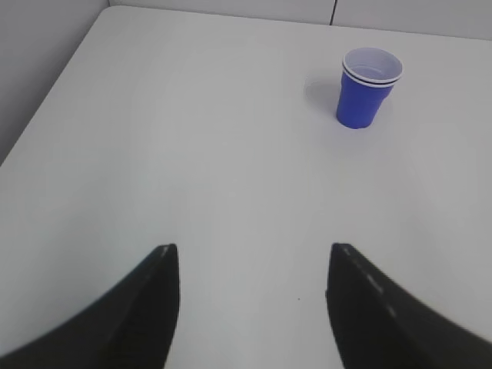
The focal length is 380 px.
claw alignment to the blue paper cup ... Right: 0.14 meters, up: 0.00 meters.
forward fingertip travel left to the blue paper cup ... 0.36 meters.
